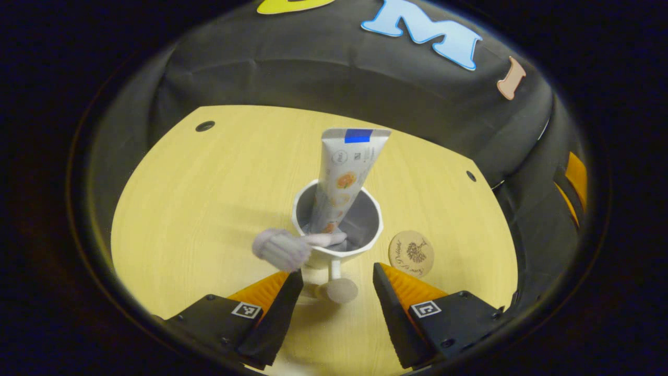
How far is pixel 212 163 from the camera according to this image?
0.261 meters

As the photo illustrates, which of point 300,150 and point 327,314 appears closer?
point 327,314

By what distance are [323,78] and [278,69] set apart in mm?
143

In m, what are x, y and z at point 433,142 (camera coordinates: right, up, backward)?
(0.387, 0.214, -0.551)

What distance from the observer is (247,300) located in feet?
0.245

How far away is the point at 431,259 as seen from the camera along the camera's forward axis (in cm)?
25.0

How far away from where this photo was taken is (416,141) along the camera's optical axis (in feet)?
1.711

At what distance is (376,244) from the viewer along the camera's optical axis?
249mm

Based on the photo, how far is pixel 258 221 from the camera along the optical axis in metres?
0.226

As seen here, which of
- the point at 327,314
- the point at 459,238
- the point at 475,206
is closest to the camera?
the point at 327,314

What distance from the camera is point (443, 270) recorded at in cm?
23.8

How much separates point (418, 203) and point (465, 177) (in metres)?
0.337

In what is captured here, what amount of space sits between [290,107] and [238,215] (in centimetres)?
43.7

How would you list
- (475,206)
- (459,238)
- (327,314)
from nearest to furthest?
1. (327,314)
2. (459,238)
3. (475,206)

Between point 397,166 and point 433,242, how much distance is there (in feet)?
0.727

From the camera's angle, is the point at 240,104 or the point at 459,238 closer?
the point at 459,238

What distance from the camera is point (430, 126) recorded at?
19.37 inches

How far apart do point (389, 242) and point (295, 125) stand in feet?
1.256

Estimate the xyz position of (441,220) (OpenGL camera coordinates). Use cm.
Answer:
(23.6, -7.5, -31.5)

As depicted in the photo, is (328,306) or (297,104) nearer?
(328,306)

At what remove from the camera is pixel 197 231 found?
0.597ft

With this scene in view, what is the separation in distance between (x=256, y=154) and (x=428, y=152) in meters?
0.512

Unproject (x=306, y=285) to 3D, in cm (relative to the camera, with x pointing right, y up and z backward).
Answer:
(-3.9, -14.5, -18.8)
